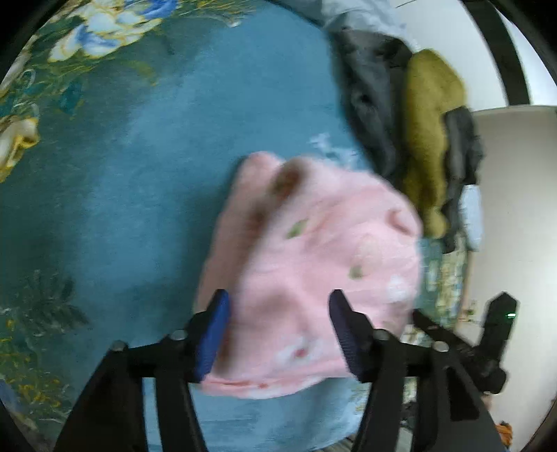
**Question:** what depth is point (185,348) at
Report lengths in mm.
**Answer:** 66

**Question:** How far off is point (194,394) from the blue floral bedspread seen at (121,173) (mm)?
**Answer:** 229

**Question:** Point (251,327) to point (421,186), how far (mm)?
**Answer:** 332

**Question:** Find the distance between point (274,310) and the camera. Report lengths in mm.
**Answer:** 135

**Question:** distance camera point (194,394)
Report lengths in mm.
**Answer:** 167

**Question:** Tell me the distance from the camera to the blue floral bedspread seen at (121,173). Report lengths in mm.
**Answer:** 144

